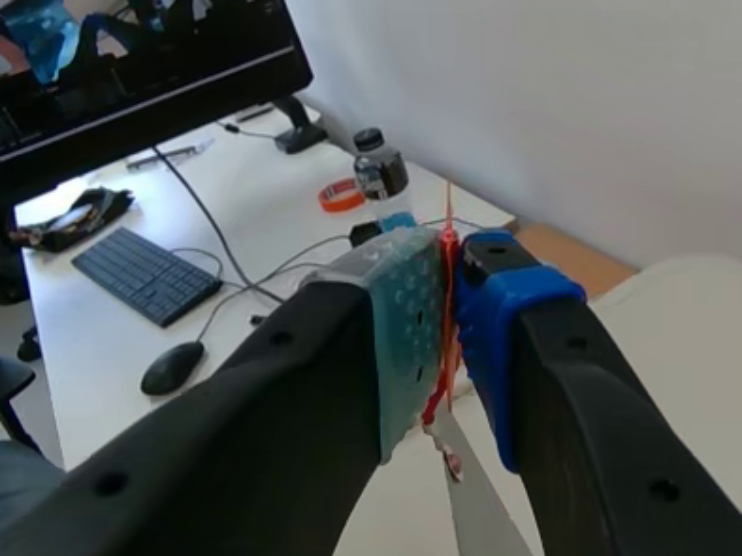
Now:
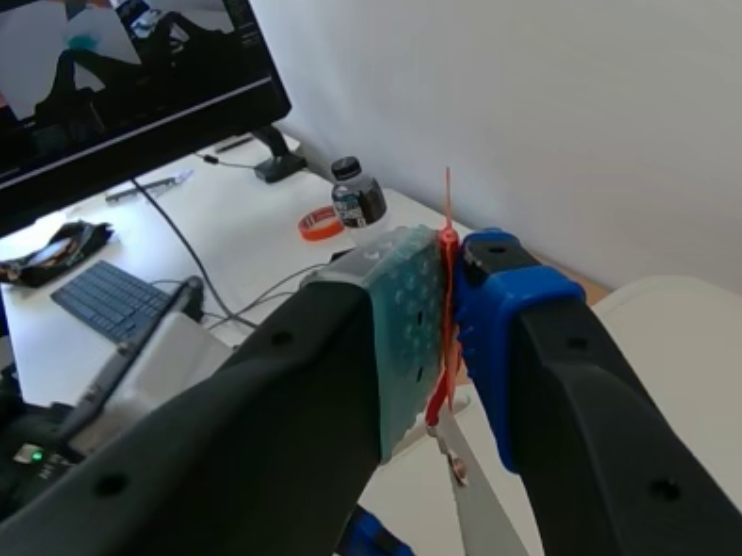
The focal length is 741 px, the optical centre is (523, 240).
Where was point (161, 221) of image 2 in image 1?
[181, 189]
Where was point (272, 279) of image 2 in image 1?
[291, 250]
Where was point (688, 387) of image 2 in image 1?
[717, 369]
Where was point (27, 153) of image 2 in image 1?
[50, 118]
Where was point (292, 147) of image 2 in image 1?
[313, 119]
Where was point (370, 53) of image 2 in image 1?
[393, 23]
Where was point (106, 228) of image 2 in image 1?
[127, 196]
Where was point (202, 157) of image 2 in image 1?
[223, 126]
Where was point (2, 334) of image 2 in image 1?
[24, 298]
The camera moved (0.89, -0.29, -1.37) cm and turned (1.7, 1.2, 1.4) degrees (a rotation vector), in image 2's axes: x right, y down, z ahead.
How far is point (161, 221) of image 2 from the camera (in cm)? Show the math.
Same point in image 1: (181, 189)
Lens distortion: small
With the camera's turn undone = (181, 189) rotated by (-1.7, -1.2, -1.4) degrees = (162, 219)
Shift in y = 219 - 221 = -2 px, too small to triangulate
Depth ≈ 153.2 cm
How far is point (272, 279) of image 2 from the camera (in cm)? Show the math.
Same point in image 1: (291, 250)
Lens distortion: small
With the camera's turn undone = (291, 250) rotated by (-1.7, -1.2, -1.4) degrees = (274, 278)
Shift in x = 274 - 272 = 2 px, too small to triangulate
Depth ≈ 123.2 cm
